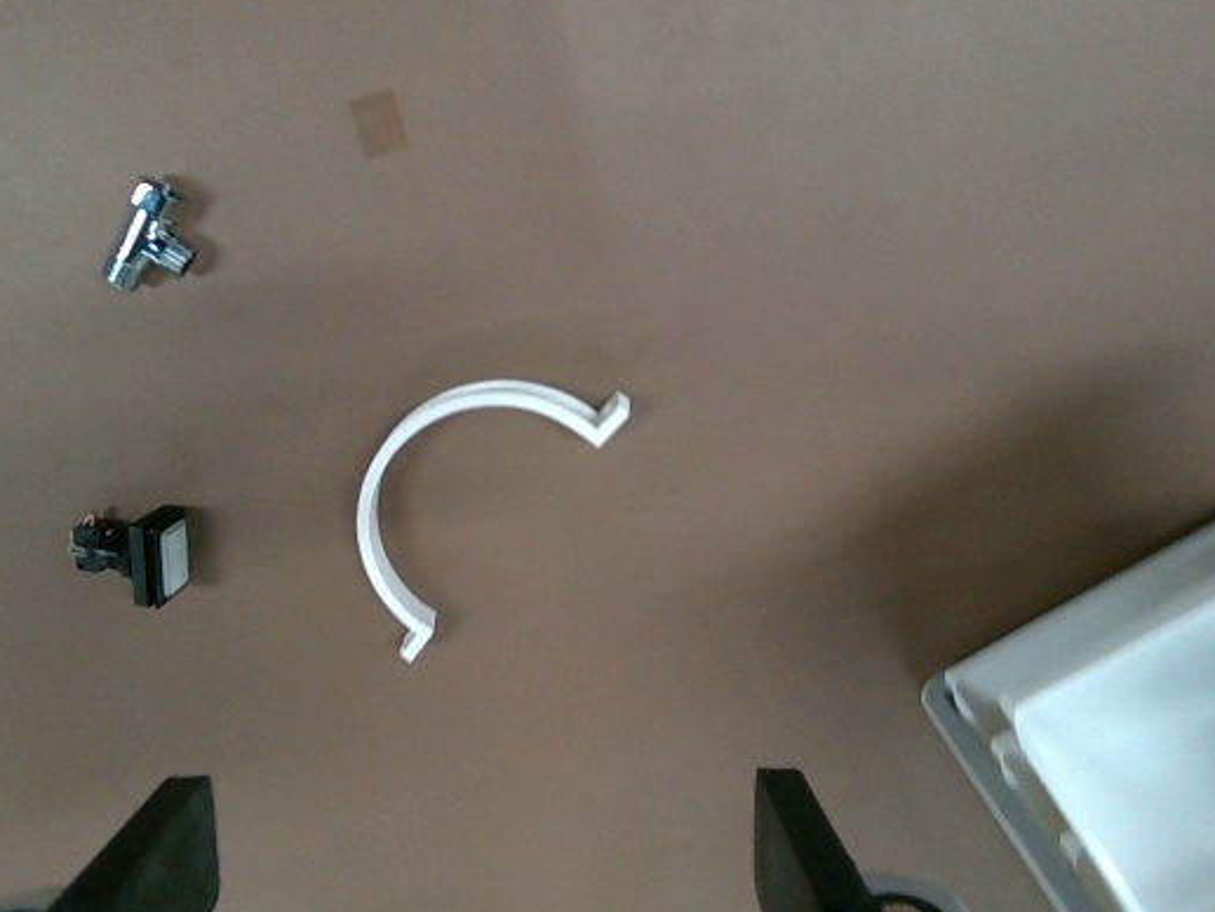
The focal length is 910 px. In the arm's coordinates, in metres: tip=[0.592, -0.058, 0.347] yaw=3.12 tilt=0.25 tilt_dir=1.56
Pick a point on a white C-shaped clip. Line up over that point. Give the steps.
White C-shaped clip: at (532, 398)
Where the gripper would land: (525, 346)
Offset right in the image ≈ 0.003 m
Offset up in the image ≈ -0.026 m
Image right, in the arm's axes = (cos(yaw), sin(yaw)) = (cos(3.12), sin(3.12)) = (-1.000, 0.022)
Image up, in the arm's axes = (-sin(yaw), cos(yaw)) = (-0.022, -1.000)
Move = offset right × image right + offset up × image up = 0.003 × (-1.000, 0.022) + (-0.026) × (-0.022, -1.000) = (-0.002, 0.026) m
New position = tip + move = (0.592, -0.058) + (-0.002, 0.026) = (0.590, -0.032) m
Length of the move = √((-0.002)² + 0.026²) = 0.026 m
Lined up already (within 0.02 m)? 0.026 ≥ 0.02, so no
